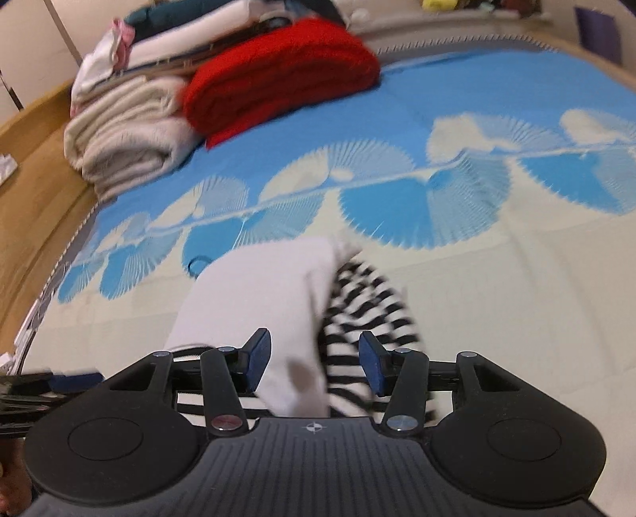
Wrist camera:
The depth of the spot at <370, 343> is 11.3 centimeters.
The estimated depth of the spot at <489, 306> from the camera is 25.2 centimeters.
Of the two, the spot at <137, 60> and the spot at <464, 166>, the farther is the spot at <137, 60>.
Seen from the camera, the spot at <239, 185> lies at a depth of 60.0 centimeters.
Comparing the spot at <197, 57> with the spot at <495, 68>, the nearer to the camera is the spot at <495, 68>.
